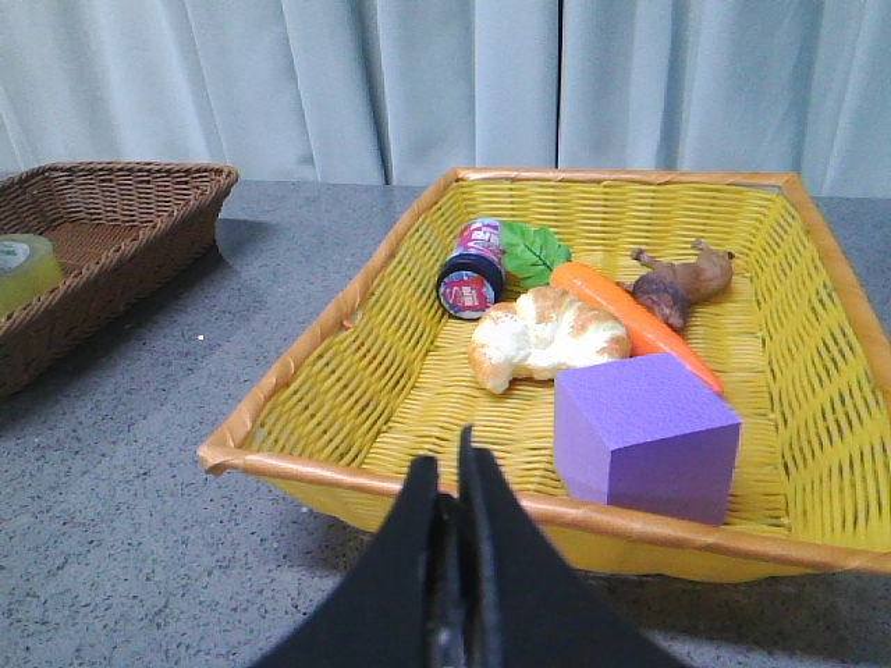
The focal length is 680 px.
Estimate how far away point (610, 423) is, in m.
0.292
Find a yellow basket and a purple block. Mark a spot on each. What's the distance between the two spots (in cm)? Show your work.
Yellow basket: pixel (372, 390), depth ≈ 40.4 cm
Purple block: pixel (645, 437), depth ≈ 28.4 cm
Difference across the image ≈ 12.5 cm
Depth difference = 40.4 − 28.4 = 12.0 cm
Straight-line distance = √(difference across the image² + depth difference²) = √(12.5² + 12.0²) = 17.3 cm
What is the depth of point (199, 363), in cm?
49.2
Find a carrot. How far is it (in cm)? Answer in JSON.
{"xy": [579, 279], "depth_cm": 46.5}
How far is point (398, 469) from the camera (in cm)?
36.8
